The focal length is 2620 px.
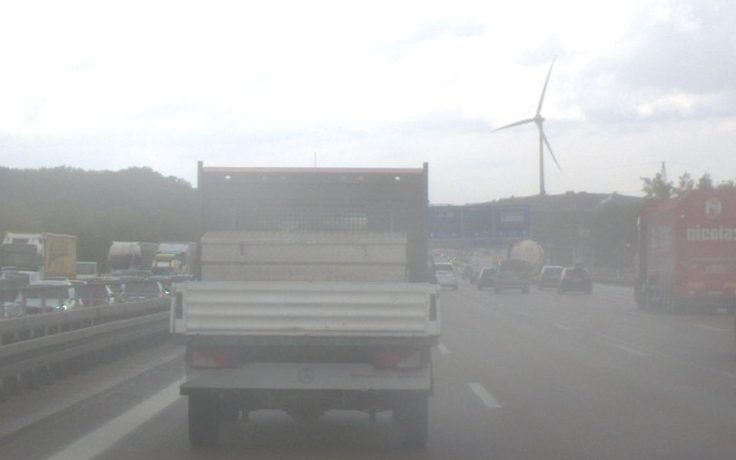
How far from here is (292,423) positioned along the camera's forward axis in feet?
64.8

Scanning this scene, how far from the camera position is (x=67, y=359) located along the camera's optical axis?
2857cm

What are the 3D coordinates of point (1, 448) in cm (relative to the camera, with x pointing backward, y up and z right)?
(-2055, -171, -288)

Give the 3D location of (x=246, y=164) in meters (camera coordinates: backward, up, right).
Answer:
(-21.43, 0.53, -0.99)

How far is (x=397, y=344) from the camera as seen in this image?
18.7 m

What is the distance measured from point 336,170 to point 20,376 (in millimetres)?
5075

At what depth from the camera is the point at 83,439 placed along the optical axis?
22880 mm

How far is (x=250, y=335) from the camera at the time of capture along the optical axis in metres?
18.7

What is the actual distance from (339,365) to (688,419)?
6151mm

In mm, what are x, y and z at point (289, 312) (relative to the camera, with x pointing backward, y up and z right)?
(-18664, -582, -562)

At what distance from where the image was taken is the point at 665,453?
2136cm

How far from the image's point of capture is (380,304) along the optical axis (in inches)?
736

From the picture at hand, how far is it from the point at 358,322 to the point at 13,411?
720cm

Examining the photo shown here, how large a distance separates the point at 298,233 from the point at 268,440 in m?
2.86

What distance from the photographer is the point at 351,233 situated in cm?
2116

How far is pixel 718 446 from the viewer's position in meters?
22.5
